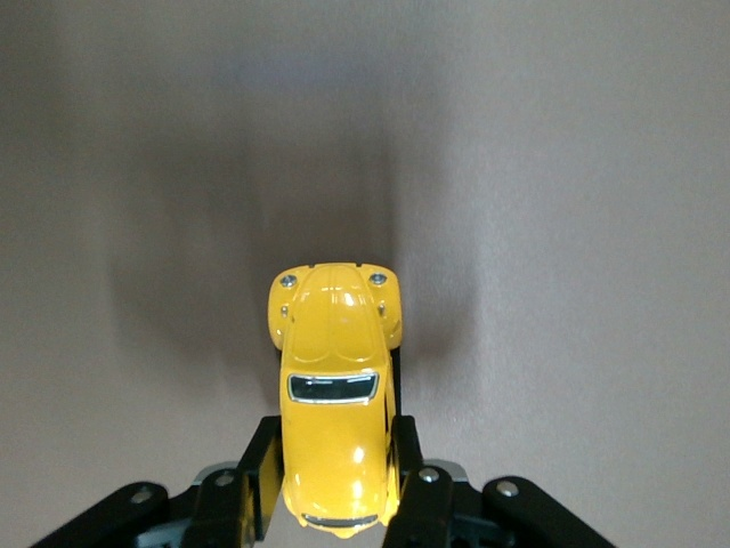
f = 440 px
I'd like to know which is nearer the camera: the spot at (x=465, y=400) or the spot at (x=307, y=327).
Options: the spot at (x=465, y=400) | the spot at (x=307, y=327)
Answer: the spot at (x=307, y=327)
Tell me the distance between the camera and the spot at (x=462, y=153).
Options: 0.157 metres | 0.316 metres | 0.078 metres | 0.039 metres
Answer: 0.157 metres
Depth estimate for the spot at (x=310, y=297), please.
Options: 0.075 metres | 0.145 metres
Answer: 0.145 metres
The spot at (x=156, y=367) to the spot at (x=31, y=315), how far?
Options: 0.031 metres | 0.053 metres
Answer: 0.053 metres
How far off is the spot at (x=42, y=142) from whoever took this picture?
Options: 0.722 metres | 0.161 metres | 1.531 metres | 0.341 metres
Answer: 0.161 metres
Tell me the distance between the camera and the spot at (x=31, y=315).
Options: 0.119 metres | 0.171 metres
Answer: 0.171 metres
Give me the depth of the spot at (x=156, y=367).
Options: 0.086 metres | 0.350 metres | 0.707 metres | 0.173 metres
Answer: 0.173 metres
